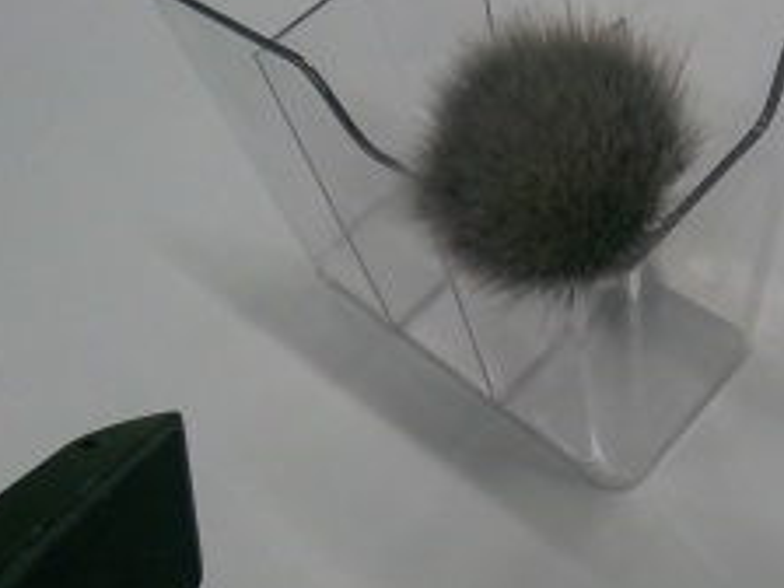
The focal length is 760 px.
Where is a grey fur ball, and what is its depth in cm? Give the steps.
Location: (561, 134)
Endpoints: (438, 90), (659, 211)
Size in the image = √((659 - 438)² + (211 - 90)²) = 252 px
Real size ≈ 2.5 cm
Distance from the camera = focal length · real size / size in the image = 760 · 2.5 / 252 = 7.5 cm
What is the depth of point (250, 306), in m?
0.24
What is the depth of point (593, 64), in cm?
7.3
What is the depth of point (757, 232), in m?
0.15
